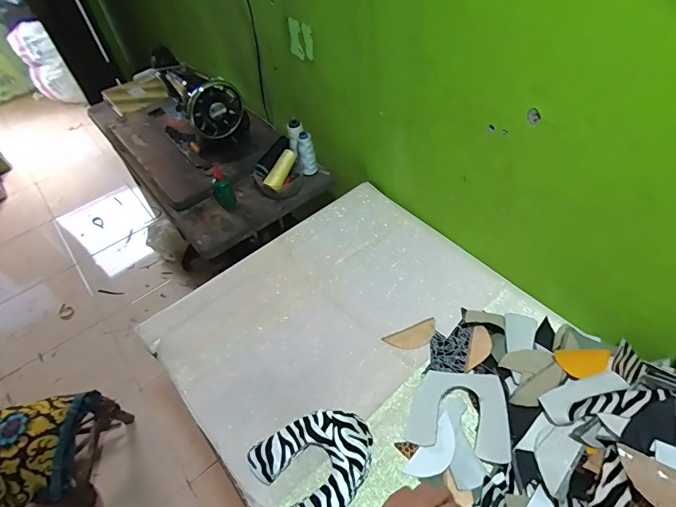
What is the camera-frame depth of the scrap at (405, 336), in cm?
75.1
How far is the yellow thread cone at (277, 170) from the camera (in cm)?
101.6
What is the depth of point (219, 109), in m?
0.98
